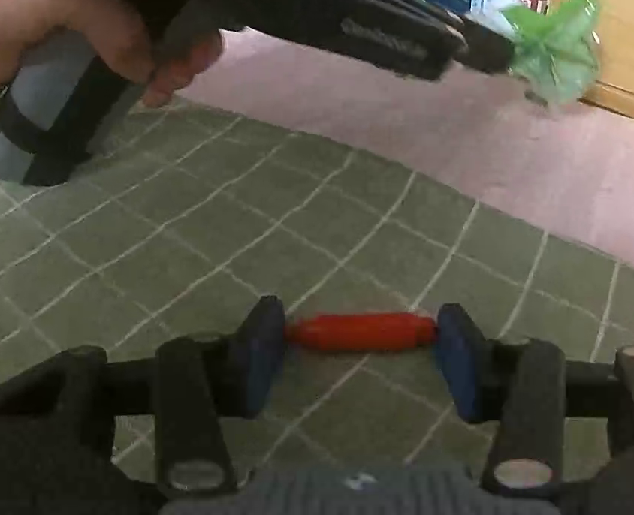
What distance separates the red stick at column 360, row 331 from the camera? 16.0cm
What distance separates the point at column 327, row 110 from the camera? 26.4cm
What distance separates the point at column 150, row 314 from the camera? 17.1cm
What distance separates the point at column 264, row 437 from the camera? 14.2cm
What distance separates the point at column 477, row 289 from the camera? 17.9cm
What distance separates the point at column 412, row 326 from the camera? 16.1cm
